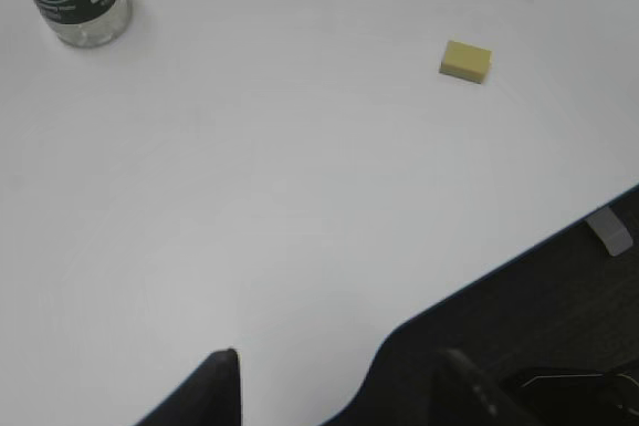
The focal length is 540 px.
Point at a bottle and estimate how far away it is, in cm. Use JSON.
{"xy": [86, 22], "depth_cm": 37.3}
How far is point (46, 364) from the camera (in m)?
0.310
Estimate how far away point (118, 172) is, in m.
0.357
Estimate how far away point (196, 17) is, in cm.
40.7
